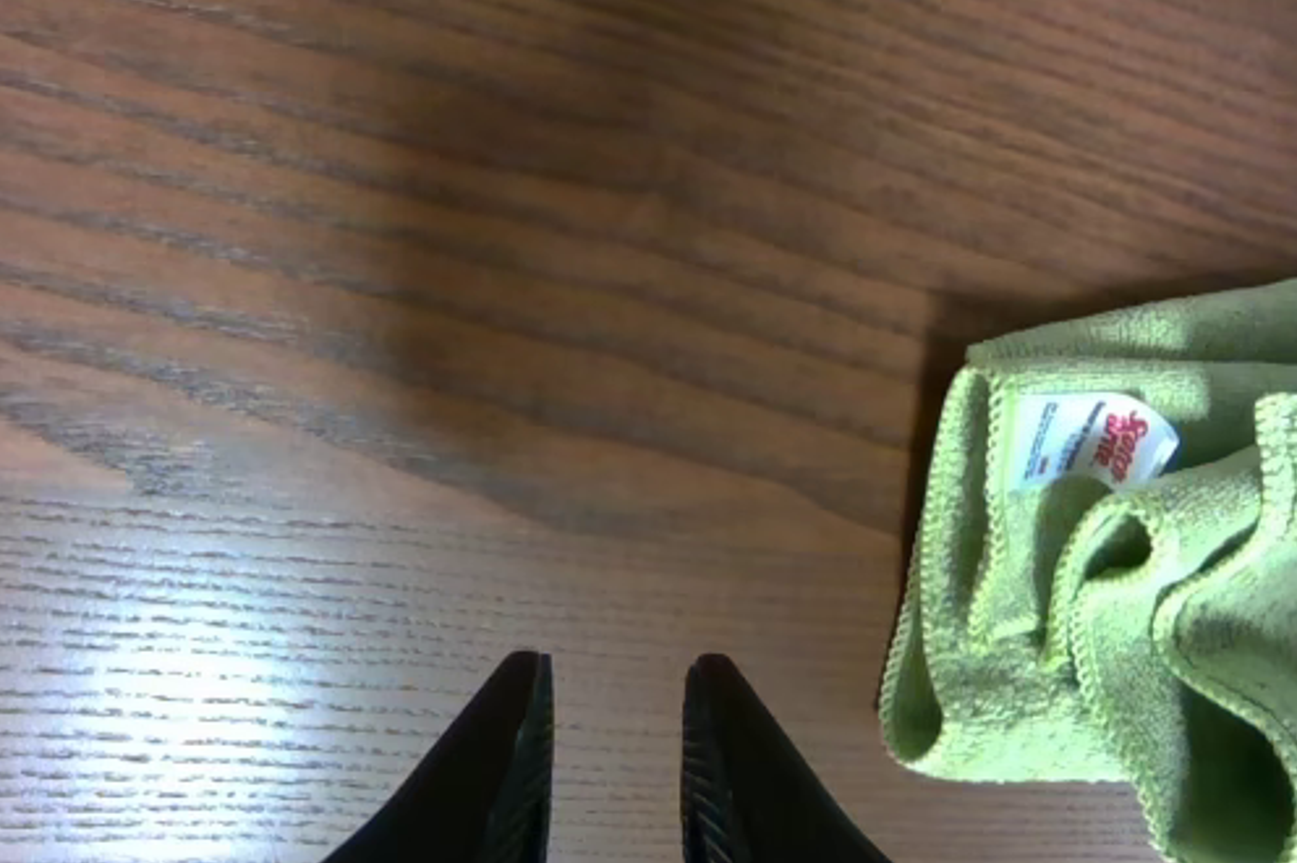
<question>Tapping the cloth at [1172, 631] on its right edge sends it which way, toward the centre or away from the centre of the image?</question>
<answer>toward the centre</answer>
<question>Which way should the gripper drift, right or left, to steer clear of the small white tag at [1086, 435]?</question>
<answer>left</answer>
